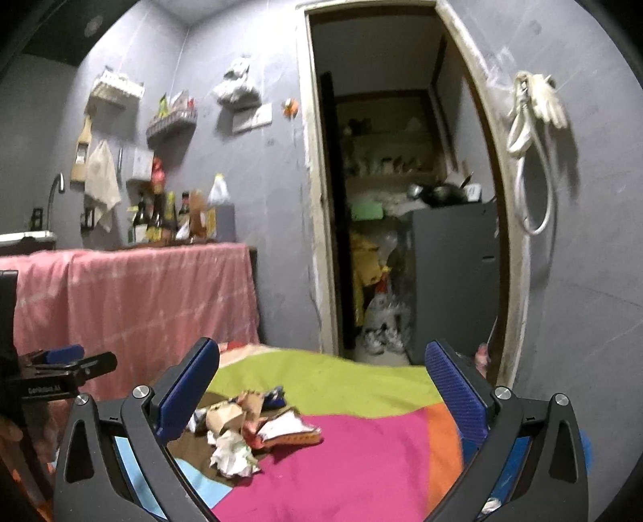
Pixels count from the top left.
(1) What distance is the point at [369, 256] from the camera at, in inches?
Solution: about 67.5 in
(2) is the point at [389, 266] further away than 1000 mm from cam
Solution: yes
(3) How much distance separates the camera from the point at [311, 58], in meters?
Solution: about 0.749 m
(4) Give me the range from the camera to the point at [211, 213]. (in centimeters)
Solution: about 71.0 cm
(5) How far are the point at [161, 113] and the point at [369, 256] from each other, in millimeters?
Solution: about 1548 mm
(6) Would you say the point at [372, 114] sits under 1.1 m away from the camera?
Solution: no
